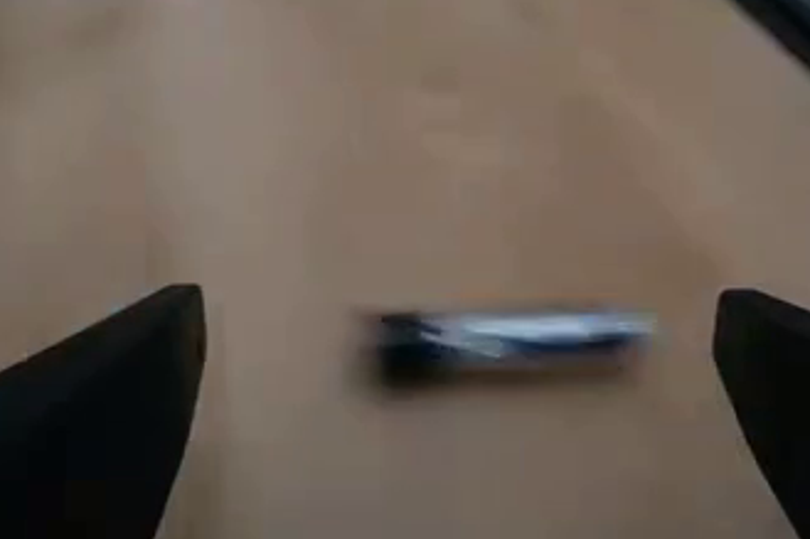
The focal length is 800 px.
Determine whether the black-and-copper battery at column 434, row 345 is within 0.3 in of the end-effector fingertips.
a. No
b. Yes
a
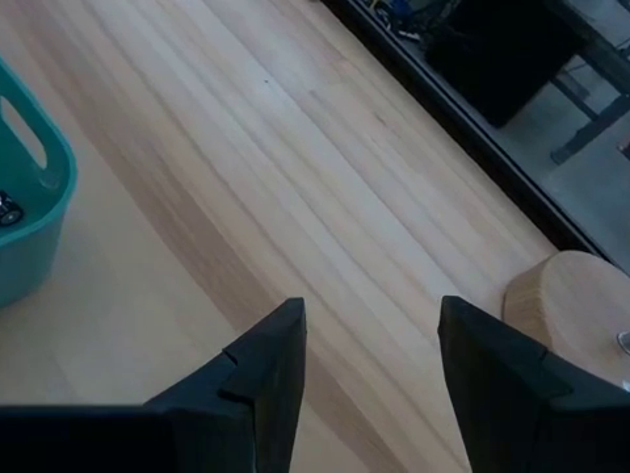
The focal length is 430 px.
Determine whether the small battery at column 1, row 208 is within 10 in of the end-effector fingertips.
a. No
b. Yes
b
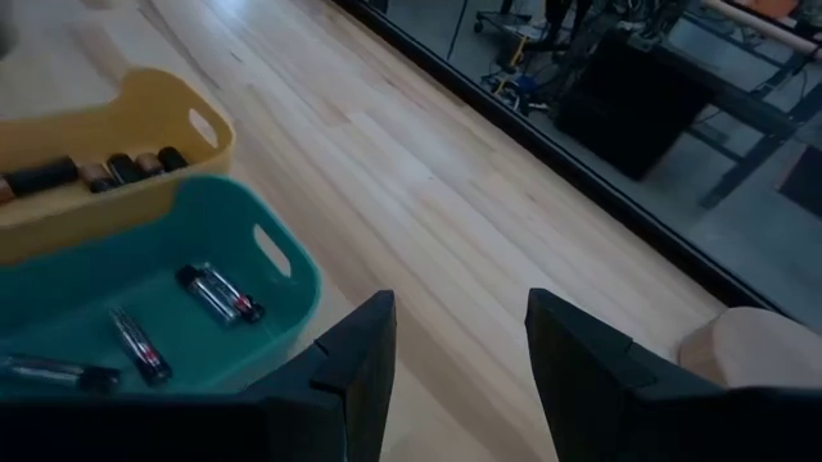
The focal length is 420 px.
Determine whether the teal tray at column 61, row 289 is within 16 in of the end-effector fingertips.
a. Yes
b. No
a
